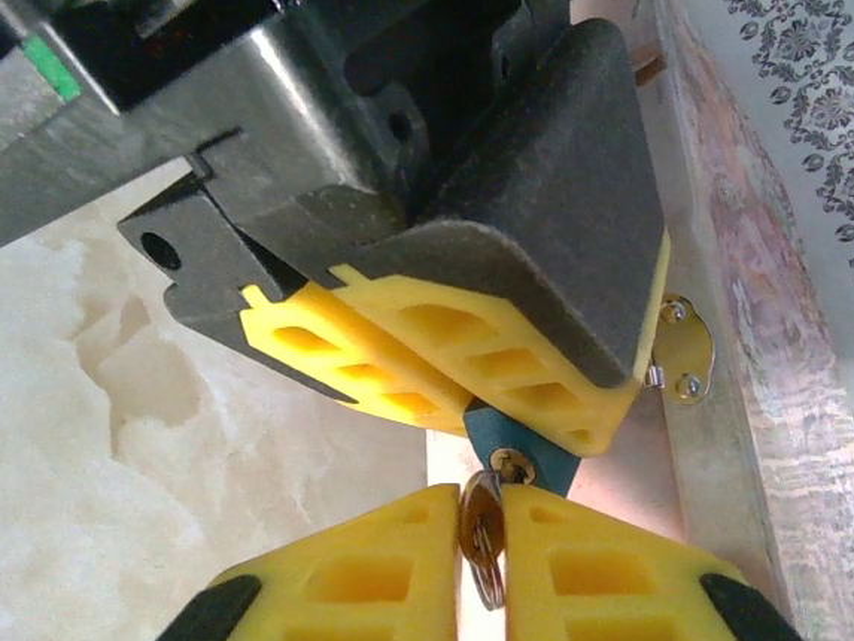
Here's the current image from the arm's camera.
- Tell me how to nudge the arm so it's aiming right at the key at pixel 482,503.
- 0.0cm right, 0.6cm up
